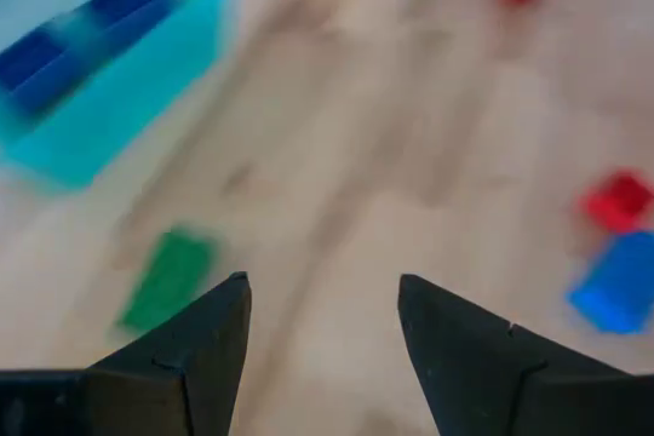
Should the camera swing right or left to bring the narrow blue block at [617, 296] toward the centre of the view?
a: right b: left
a
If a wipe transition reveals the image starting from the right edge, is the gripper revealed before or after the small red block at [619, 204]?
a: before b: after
b
